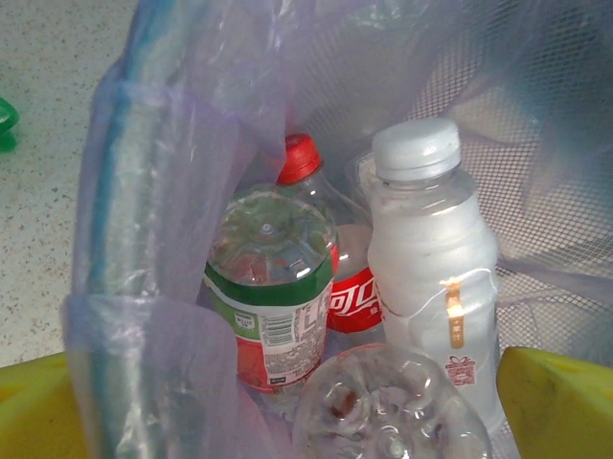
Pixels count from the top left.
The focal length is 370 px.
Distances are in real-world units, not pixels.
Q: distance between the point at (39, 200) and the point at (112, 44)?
Approximately 6.5 inches
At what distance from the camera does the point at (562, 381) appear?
Approximately 2.8 inches
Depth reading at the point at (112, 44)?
Approximately 13.9 inches
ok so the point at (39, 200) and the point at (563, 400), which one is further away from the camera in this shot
The point at (39, 200)
